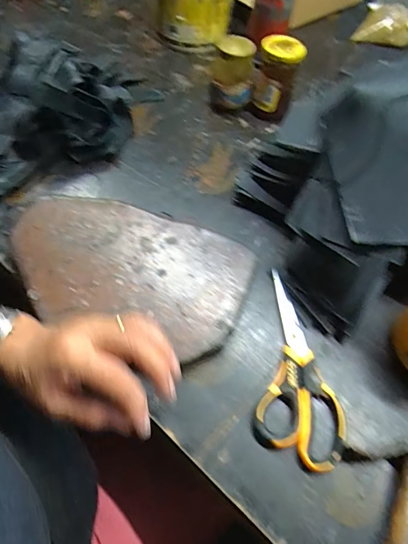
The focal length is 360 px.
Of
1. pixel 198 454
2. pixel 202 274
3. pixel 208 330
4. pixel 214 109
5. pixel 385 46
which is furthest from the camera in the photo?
pixel 385 46

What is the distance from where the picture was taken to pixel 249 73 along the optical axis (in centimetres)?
55.2

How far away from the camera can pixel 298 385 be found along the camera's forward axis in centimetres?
35.1

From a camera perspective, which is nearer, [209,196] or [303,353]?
[303,353]

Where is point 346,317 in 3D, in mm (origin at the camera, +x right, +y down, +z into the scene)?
(149, 48, 383)

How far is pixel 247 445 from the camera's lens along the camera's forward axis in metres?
0.330

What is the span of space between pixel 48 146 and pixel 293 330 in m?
0.405

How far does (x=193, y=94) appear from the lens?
2.046 feet

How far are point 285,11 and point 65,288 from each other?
55.2 cm

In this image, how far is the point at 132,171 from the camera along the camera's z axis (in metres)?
0.514

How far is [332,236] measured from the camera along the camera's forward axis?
0.348m

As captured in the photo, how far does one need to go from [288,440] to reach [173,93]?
0.557 m

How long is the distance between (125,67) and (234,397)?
0.582 meters

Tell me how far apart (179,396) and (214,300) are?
0.336 ft

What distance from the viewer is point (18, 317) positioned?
0.321 m

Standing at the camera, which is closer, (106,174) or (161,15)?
(106,174)

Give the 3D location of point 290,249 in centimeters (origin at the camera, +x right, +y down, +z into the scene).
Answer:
(10.3, -2.7, 43.8)

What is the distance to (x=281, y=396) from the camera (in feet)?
1.162

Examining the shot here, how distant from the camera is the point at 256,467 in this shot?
0.321m

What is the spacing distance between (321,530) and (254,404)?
11.0cm

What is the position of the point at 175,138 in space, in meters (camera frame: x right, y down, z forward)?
(-0.043, -0.202, 0.553)

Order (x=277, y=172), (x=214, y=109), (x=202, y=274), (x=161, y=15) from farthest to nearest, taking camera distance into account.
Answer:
(x=161, y=15), (x=214, y=109), (x=277, y=172), (x=202, y=274)

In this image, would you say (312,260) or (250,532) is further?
(250,532)
